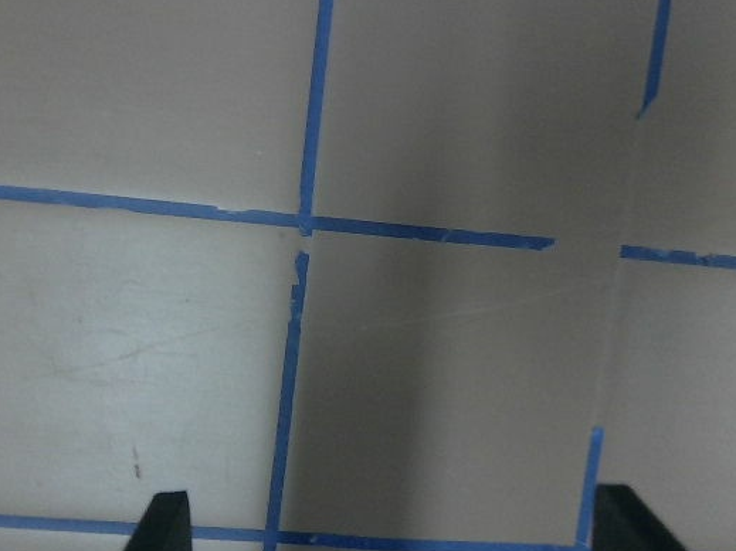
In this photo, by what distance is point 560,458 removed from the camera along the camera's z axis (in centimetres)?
51.2

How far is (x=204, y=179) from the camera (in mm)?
458

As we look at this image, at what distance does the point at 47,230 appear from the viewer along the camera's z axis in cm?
44.8

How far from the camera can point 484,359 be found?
0.50 metres

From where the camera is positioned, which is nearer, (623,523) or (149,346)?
(623,523)

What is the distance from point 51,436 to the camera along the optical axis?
46.3cm

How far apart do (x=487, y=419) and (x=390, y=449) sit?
76 millimetres

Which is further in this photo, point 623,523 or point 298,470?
point 298,470

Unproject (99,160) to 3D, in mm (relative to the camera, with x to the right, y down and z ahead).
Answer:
(-186, -80, 448)

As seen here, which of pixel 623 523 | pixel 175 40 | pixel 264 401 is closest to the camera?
pixel 623 523

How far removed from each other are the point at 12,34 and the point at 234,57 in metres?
0.15

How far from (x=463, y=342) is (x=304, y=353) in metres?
0.12

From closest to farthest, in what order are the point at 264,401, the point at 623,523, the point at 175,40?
the point at 623,523, the point at 175,40, the point at 264,401

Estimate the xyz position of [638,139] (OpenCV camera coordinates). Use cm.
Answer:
(19.9, -10.0, 49.2)

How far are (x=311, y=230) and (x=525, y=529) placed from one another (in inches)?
11.13

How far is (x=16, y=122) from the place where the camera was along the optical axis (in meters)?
0.44

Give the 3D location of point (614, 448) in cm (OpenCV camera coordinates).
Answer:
(18.9, 13.3, 51.6)

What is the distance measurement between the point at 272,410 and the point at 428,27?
0.30 metres

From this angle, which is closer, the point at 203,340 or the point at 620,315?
the point at 203,340

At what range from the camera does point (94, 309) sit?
0.46 m

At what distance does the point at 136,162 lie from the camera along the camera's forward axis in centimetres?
45.1

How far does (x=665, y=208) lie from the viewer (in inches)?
19.70

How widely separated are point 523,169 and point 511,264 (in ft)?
0.23
